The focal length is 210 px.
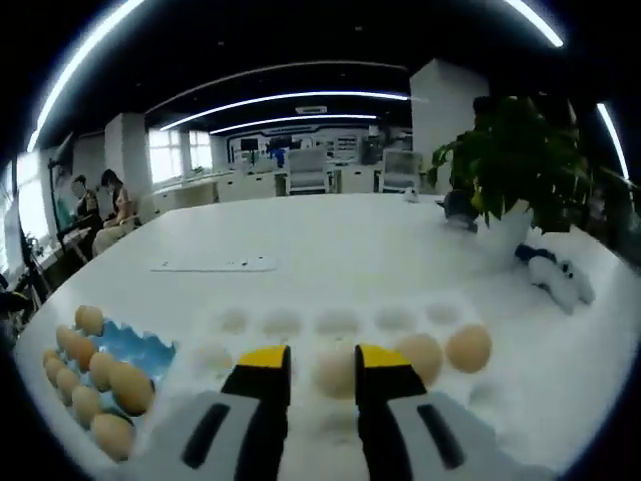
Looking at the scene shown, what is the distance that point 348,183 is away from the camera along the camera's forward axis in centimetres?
238.9

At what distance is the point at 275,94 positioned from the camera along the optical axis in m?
3.77

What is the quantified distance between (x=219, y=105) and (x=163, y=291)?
5.34 m

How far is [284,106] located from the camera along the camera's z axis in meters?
5.19

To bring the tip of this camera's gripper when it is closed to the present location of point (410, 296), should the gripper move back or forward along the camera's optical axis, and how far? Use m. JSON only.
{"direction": "forward", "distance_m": 0.111}

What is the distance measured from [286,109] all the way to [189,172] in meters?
3.45

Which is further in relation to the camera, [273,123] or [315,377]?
[273,123]

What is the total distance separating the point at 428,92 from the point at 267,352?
356.7 centimetres

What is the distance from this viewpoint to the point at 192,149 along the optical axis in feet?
16.16

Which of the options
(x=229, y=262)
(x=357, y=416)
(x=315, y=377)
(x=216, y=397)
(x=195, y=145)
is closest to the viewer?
(x=216, y=397)

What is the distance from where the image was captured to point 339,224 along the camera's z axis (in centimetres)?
52.0

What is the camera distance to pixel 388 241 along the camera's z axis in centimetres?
42.0

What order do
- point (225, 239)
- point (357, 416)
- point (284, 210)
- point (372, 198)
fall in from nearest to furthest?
point (357, 416)
point (225, 239)
point (284, 210)
point (372, 198)

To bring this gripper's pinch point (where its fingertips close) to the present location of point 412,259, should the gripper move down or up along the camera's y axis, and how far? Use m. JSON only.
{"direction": "up", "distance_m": 0.037}

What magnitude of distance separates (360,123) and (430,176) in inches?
251.81

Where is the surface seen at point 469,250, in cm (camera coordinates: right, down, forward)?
(30.5, 0.3, 36.5)

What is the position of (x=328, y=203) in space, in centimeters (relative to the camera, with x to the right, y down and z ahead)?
(1.7, -15.4, 72.2)

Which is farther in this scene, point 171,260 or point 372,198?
point 372,198

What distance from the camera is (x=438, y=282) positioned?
279 mm

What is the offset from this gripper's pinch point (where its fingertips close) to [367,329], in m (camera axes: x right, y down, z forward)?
(0.032, 0.025, 0.068)

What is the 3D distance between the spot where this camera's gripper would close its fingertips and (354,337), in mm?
68

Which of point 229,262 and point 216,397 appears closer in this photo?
point 216,397

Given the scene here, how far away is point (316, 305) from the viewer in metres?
0.24

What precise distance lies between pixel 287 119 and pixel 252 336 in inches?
260.01

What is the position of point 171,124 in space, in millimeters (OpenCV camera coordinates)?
(-3977, -3250, 3746)

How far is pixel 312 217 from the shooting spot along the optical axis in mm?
582

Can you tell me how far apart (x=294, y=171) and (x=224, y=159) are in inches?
191.56
